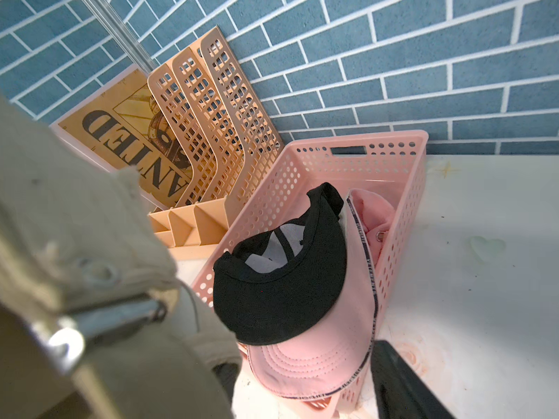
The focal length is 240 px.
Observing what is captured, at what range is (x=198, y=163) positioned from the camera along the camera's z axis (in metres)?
0.583

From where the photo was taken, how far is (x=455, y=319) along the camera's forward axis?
240 mm

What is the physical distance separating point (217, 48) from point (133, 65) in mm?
221

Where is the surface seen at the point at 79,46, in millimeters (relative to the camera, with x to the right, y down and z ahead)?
(-473, -361, 615)

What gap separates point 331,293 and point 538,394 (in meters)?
0.191

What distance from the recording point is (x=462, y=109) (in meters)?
0.331

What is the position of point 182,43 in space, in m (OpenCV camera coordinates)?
(-0.220, -0.358, 0.575)

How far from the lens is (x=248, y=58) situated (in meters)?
0.498

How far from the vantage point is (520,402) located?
182mm

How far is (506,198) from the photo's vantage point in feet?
0.957

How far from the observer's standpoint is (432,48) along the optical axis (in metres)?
0.304

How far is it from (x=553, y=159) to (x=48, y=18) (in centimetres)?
98.0

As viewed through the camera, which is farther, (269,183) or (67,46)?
(67,46)

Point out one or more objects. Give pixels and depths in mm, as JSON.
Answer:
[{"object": "pink cap", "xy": [306, 359], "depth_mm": 206}, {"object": "black cap", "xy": [278, 300], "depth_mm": 251}, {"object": "pink basket", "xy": [357, 152], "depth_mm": 415}]

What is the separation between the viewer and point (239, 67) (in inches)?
20.65

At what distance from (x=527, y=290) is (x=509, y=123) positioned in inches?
8.47

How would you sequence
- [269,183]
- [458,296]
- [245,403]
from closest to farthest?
[458,296]
[245,403]
[269,183]

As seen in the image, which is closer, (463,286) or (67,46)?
(463,286)
